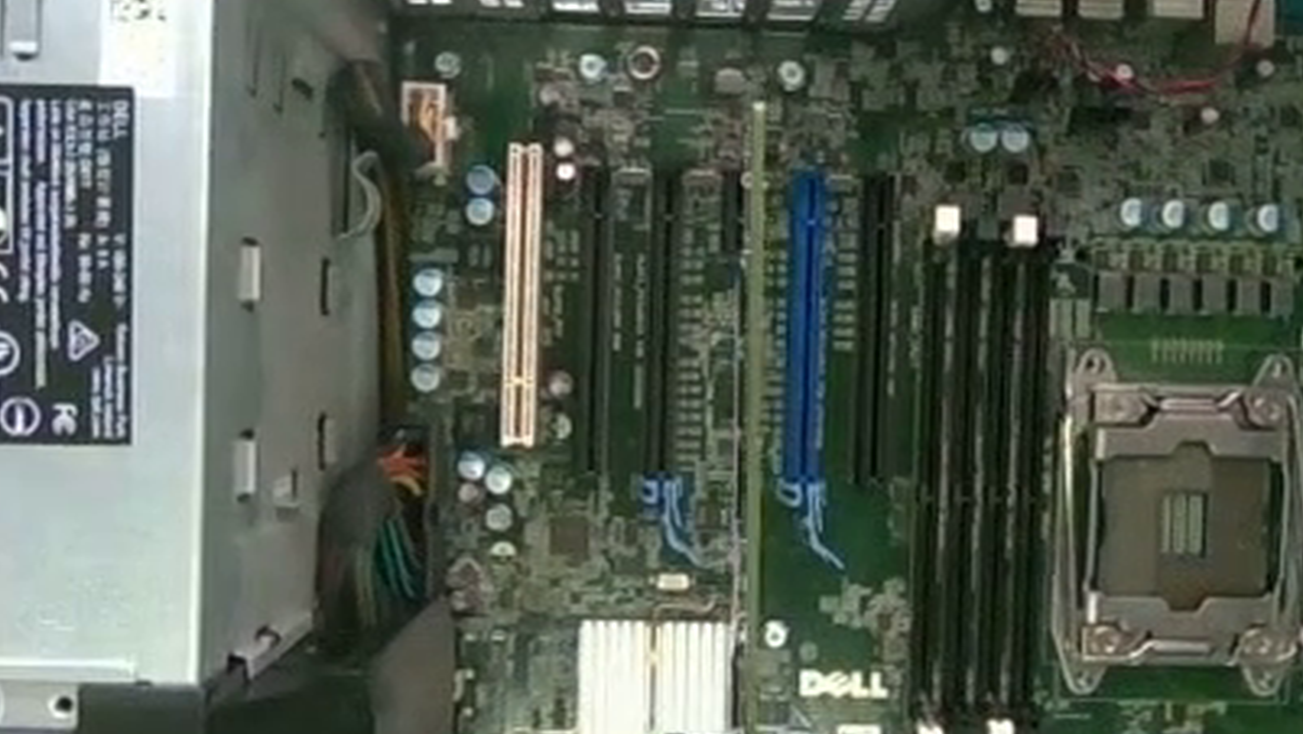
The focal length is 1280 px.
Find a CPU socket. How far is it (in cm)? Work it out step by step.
Position in the image: (1184, 498)
Edge pixels: (1186, 388), (1186, 664)
Span in pixels = 664 - 388 = 276 px
True span: about 8.2 cm
Depth = focal length * true span / span in pixels = 1280 * 8.2 / 276 = 38.0 cm
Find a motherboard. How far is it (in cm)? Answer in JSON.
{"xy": [924, 401], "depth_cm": 37.6}
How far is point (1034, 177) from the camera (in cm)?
37.9
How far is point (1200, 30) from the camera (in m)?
0.36
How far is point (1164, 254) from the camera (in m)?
0.38
